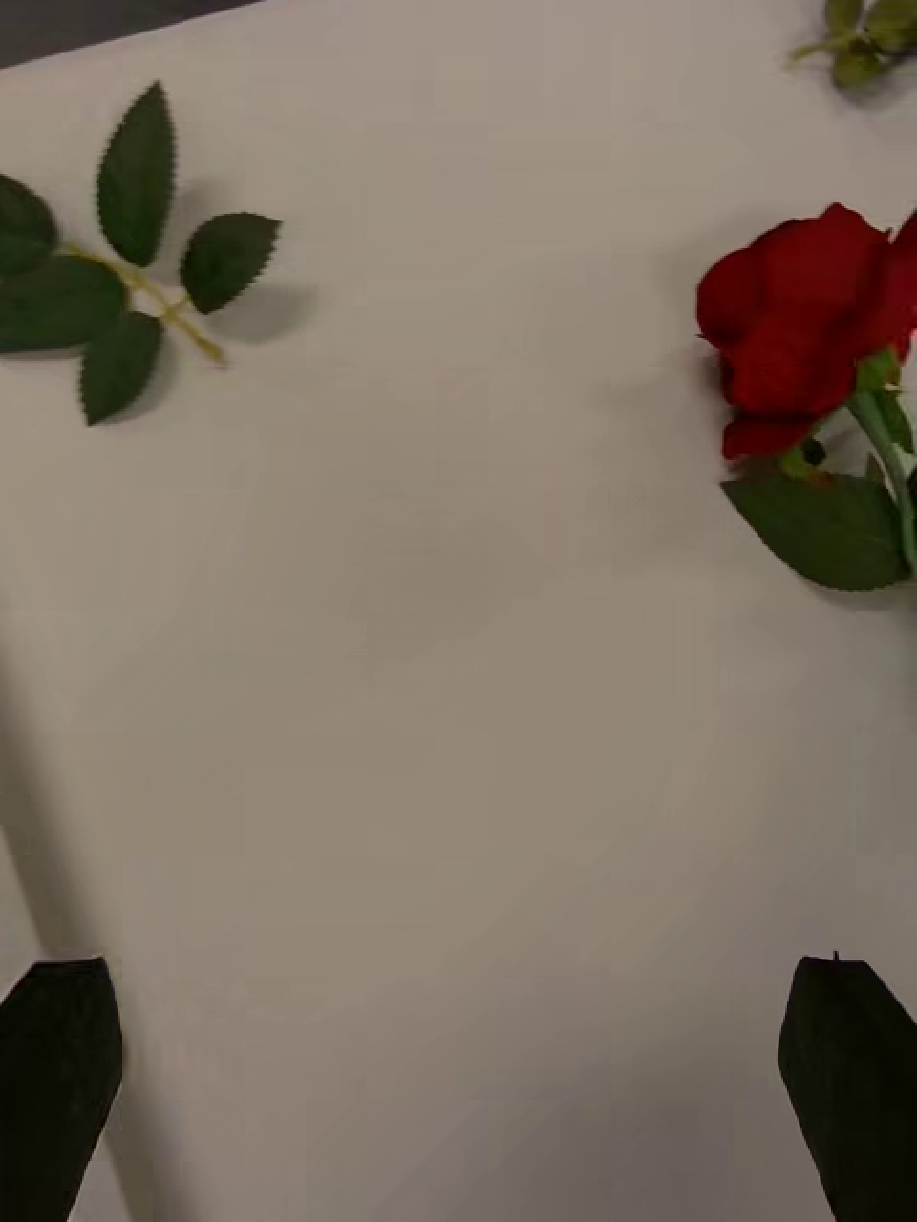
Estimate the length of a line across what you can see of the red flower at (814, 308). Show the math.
Real span ≈ 6.2 cm
Opposite edges: (797, 219), (834, 408)
Span in pixels = √((834 - 797)² + (408 - 219)²) = 193 px
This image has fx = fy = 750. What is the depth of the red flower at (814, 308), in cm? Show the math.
Depth = focal length × real span / span in pixels = 750 × 6.2 / 193 = 24.1 cm
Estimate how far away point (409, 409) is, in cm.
28.8
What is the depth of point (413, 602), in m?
0.275
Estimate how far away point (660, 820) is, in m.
0.269
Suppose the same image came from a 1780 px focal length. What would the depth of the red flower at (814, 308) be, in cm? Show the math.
Depth = focal length × real span / span in pixels = 1780 × 6.2 / 193 = 57.2 cm
